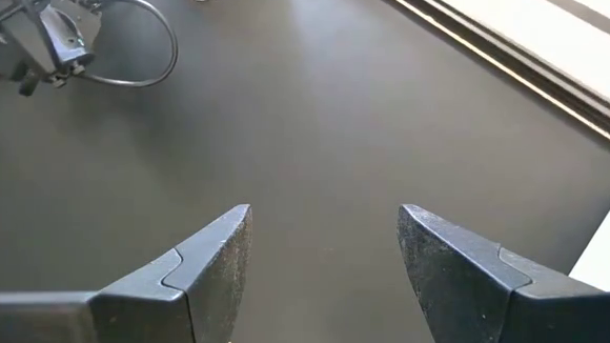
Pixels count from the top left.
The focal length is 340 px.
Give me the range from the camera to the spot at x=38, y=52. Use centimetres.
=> about 31.1 cm
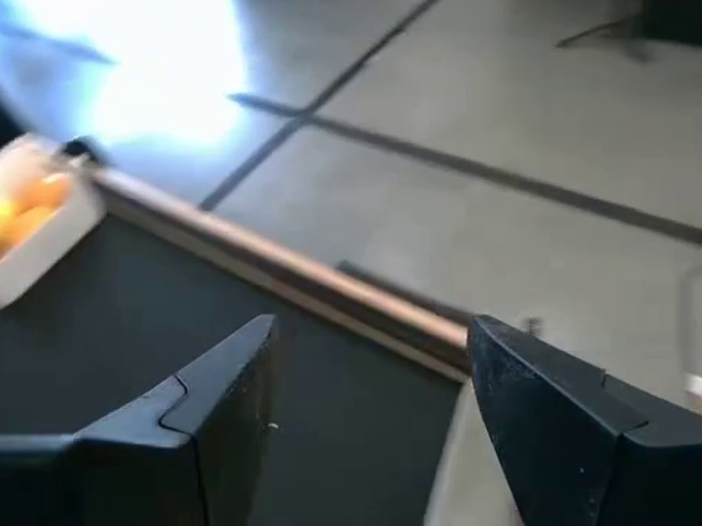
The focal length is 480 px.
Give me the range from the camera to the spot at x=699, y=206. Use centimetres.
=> about 159.2 cm
